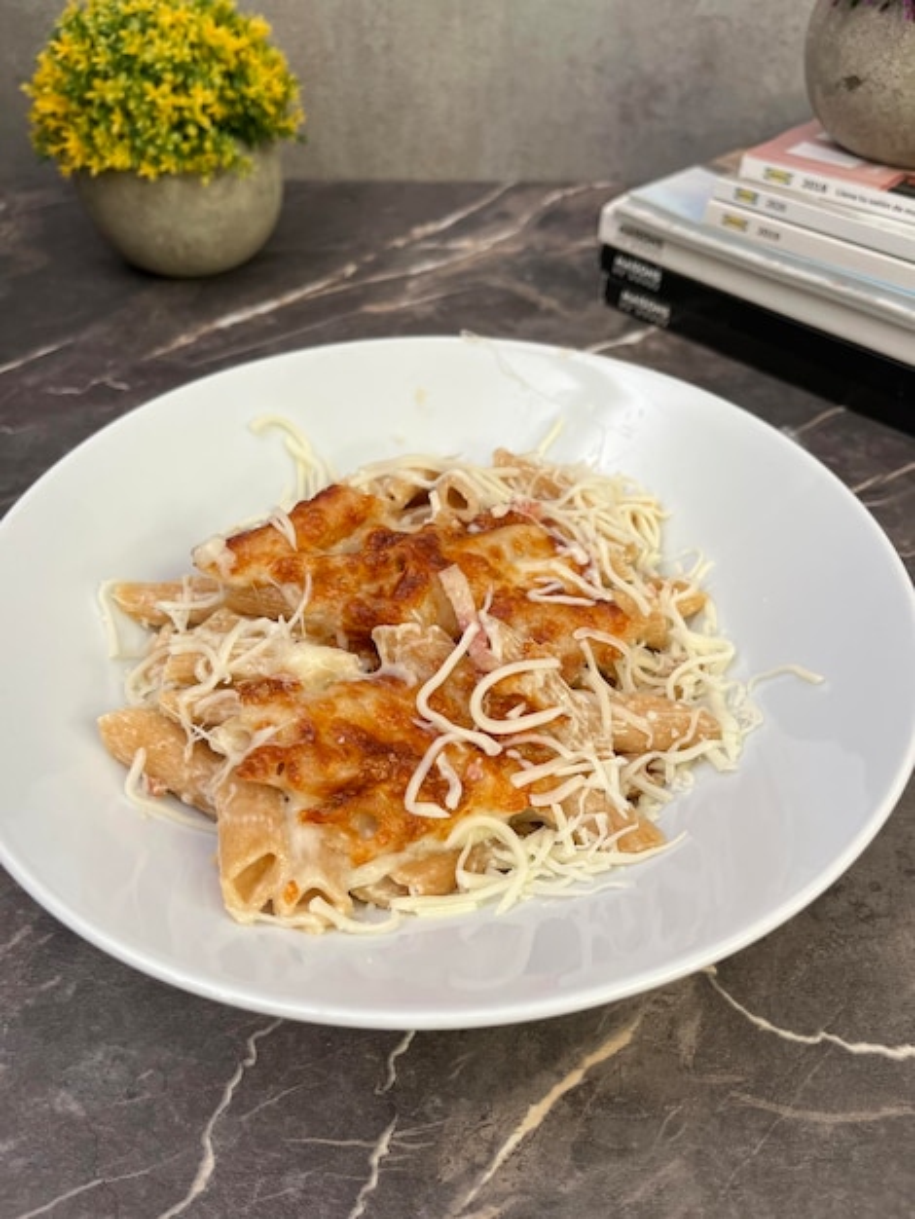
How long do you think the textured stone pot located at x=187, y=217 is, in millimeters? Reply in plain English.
It's about 76 mm long.

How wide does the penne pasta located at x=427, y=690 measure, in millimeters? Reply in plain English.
Roughly 169 mm.

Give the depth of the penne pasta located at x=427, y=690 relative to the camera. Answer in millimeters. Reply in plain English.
485 mm, roughly.

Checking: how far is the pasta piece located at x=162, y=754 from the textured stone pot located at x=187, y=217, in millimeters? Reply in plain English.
The distance is about 331 mm.

